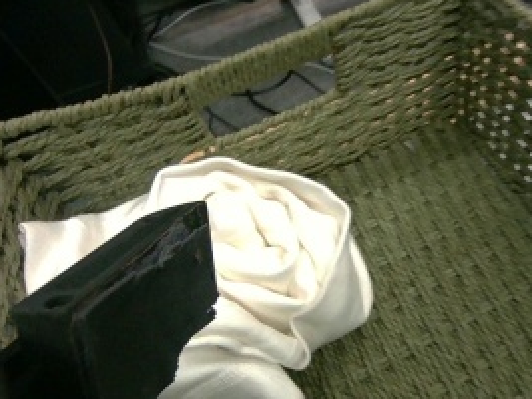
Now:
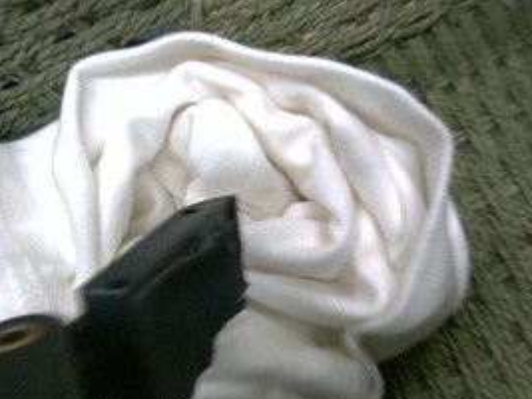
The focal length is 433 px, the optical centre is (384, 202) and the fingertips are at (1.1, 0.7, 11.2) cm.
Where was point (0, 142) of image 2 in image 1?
[90, 214]
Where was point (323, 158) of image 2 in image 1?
[284, 223]
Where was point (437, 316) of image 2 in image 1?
[346, 318]
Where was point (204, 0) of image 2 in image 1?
[222, 140]
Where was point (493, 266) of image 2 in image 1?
[388, 300]
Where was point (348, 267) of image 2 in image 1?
[293, 284]
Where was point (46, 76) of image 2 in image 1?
[125, 178]
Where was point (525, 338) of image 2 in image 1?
[406, 343]
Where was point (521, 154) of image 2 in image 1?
[410, 233]
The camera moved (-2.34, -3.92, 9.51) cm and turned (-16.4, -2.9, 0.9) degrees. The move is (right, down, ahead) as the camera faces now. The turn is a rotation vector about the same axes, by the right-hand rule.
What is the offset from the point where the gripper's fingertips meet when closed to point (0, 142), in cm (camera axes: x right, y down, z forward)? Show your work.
Match in image 1: (90, 214)
Lens distortion: small
Corrected for the turn = (90, 214) rotated by (16.4, 2.9, -0.9) degrees = (112, 94)
Parallax in x = 112 - 0 = 112 px
Pixels from centre = 112 - 384 = -272 px
Depth = (focal length × move right - pixels from centre × move ahead) / parallax = (433 × (-2.34) - (-272) × 9.51) / 112 = (-1013.22 - (-2586.72)) / 112 = 1573.5 / 112 = 14.0 cm
Right of the camera = (x - centre x) × depth / focal length = (0 - 384) × 14.0 / 433 = -12.4 cm
Down from the camera = (y - centre y) × depth / focal length = (142 - 202) × 14.0 / 433 = -1.9 cm
From the fingertips = (right, down, depth) - fingertips = (-12.4, -1.9, 14.0) - (1.1, 0.7, 11.2) = (-13.5, -2.6, 2.8) cm
Is that point where the fingertips would close? no
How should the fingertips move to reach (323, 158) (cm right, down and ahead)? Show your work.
Match in image 1: (284, 223)
Lens distortion: small
Corrected for the turn = (284, 223) rotated by (16.4, 2.9, -0.9) degrees = (304, 99)
Parallax in y = 99 - 158 = -59 px
Pixels from centre = 99 - 202 = -103 px
Depth = (focal length × move down - pixels from centre × move ahead) / parallax = (433 × (-3.92) - (-103) × 9.51) / (-59) = (-1697.36 - (-979.53)) / (-59) = -717.83 / (-59) = 12.2 cm
Right of the camera = (x - centre x) × depth / focal length = (323 - 384) × 12.2 / 433 = -1.7 cm
Down from the camera = (y - centre y) × depth / focal length = (158 - 202) × 12.2 / 433 = -1.2 cm
From the fingertips = (right, down, depth) - fingertips = (-1.7, -1.2, 12.2) - (1.1, 0.7, 11.2) = (-2.8, -1.9, 1.0) cm
Is that point where the fingertips would close? maybe
